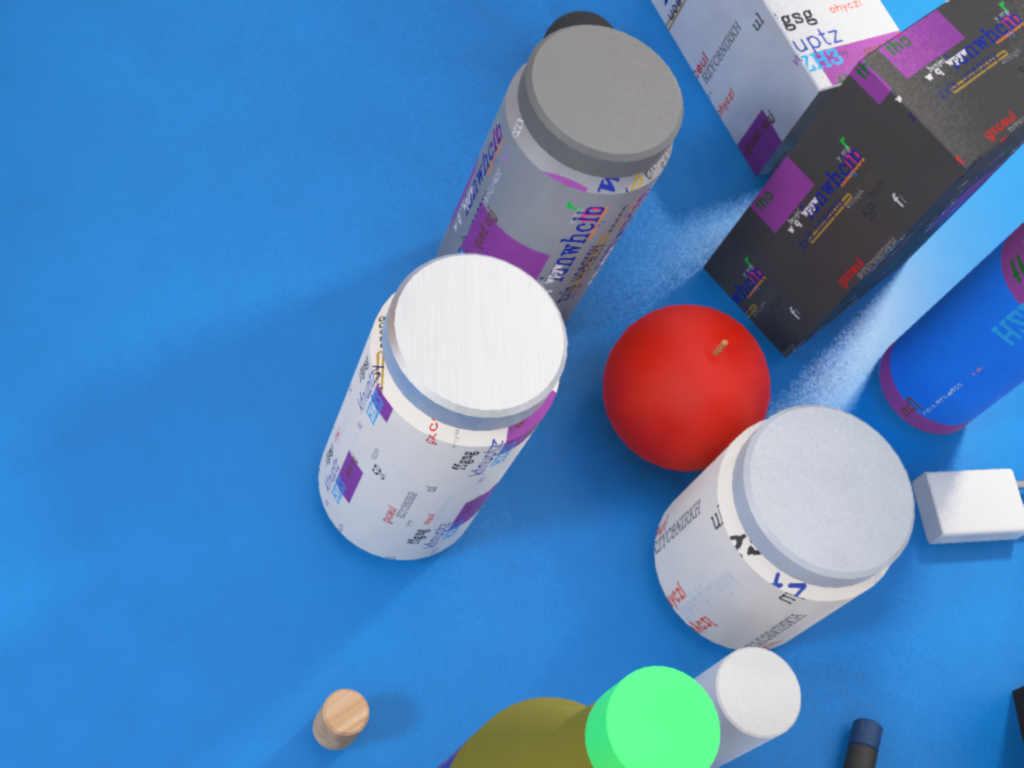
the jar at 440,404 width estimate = 7 centimeters
